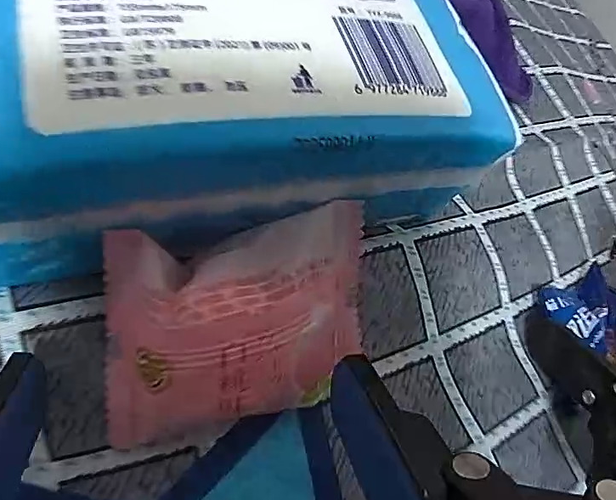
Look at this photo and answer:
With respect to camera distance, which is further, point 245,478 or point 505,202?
point 505,202

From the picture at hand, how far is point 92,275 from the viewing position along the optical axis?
12.6 cm

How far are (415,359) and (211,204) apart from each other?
0.293 feet

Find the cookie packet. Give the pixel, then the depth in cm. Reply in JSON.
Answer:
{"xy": [581, 314], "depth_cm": 19.2}

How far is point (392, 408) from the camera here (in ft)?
0.322

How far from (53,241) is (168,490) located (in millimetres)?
68

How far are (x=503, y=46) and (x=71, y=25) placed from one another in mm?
222

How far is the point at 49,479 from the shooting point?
10.5 centimetres

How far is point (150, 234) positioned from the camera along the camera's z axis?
11.5 cm

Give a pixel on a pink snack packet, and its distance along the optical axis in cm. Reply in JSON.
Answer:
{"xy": [233, 327], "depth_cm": 11.6}

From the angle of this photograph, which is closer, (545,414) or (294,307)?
(294,307)

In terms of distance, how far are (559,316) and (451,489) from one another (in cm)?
13.7

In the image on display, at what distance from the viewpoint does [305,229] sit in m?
0.134

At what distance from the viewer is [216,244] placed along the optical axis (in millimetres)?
127

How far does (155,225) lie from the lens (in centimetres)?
11.2

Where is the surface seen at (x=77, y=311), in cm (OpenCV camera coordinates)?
(-5.7, 1.6, 12.2)

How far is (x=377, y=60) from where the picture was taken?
0.415ft

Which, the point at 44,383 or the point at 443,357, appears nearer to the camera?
the point at 44,383

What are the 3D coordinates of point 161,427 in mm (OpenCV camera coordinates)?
(-34, 44, 119)

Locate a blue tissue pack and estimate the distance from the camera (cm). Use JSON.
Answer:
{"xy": [199, 64], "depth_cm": 10.1}
